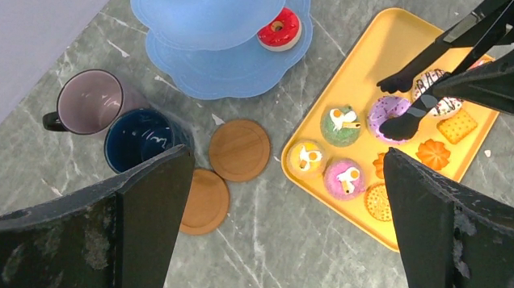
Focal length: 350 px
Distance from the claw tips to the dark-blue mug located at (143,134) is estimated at 16 inches.
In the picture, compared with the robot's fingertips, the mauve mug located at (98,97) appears higher.
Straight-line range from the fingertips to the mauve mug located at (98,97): 18 inches.
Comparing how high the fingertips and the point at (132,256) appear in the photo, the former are higher.
